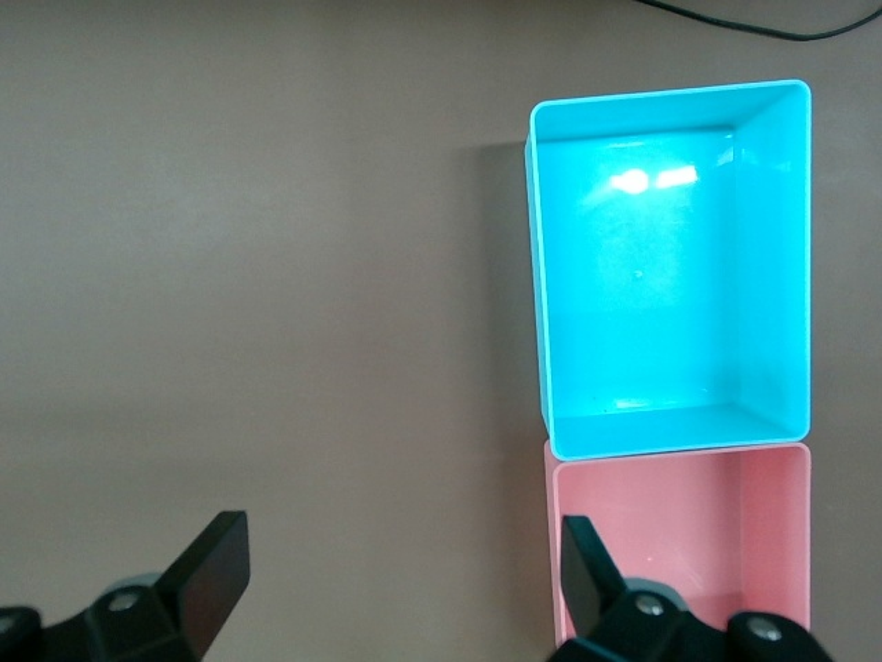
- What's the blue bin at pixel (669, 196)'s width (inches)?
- 9.7 in
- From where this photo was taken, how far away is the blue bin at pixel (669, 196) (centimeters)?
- 56.1 cm
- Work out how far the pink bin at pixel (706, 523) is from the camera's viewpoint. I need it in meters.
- 0.596 m
